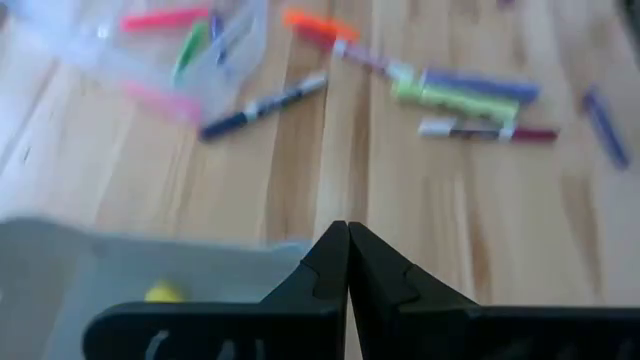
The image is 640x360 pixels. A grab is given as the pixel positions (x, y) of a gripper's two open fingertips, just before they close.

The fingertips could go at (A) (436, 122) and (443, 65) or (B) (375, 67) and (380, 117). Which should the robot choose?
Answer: A

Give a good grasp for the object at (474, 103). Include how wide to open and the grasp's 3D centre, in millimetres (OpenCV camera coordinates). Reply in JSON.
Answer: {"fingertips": [[467, 74], [474, 121]], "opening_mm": 57, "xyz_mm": [150, -87, 325]}

